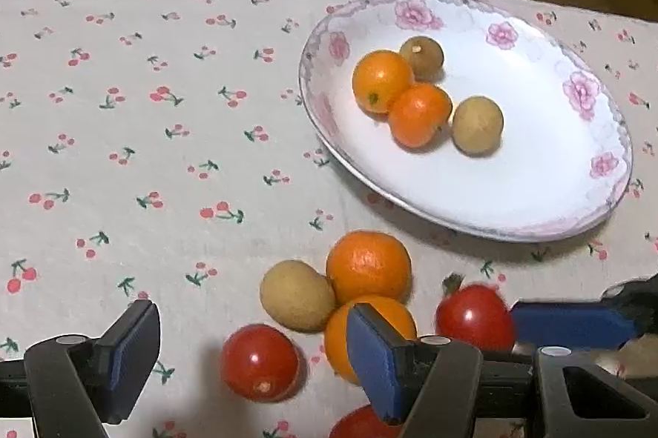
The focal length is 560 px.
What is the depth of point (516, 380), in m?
0.09
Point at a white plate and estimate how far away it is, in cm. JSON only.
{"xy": [556, 176], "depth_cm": 26.8}
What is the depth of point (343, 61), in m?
0.30
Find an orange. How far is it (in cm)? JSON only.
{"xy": [383, 75], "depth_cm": 27.1}
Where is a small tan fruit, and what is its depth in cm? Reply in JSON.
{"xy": [297, 296], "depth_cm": 20.5}
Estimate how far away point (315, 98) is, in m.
0.27
